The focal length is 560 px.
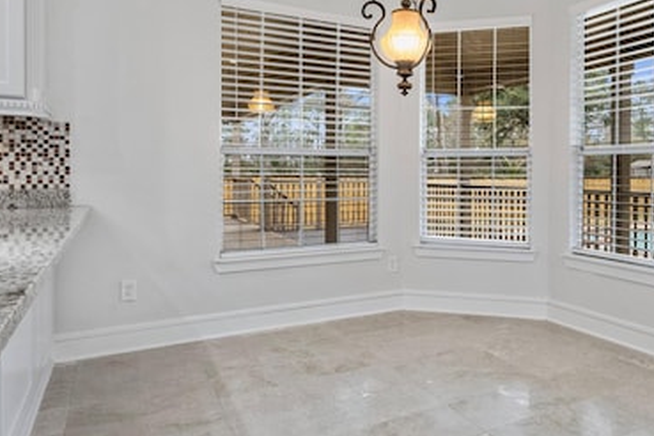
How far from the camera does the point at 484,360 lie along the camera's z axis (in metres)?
3.30

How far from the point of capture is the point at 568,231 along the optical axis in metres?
3.87

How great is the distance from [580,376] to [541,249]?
1.28 m

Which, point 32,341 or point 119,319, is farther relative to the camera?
point 119,319

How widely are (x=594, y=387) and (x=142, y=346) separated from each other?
8.92ft

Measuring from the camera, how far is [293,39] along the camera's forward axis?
13.3 ft

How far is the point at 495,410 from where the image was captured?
2.66m

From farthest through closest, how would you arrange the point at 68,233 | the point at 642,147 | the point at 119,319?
the point at 119,319, the point at 642,147, the point at 68,233

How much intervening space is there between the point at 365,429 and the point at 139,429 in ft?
3.26

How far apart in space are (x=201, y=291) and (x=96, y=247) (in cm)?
70

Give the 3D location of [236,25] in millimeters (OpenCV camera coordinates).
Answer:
(-607, -1338, 3914)

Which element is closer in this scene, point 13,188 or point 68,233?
point 68,233

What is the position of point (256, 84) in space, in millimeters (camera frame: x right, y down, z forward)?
(-480, -952, 4006)

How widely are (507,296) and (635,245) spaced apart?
1108mm

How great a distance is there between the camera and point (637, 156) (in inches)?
131

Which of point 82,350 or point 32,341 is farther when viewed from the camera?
point 82,350

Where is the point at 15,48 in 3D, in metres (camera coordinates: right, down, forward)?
(-1.58, -0.89, 3.12)

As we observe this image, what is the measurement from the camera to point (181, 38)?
3755mm

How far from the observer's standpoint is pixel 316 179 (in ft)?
13.9

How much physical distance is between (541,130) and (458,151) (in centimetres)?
66

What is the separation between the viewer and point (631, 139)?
3351mm

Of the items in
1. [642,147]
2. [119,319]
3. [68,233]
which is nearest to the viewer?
[68,233]

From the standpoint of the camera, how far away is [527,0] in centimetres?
395
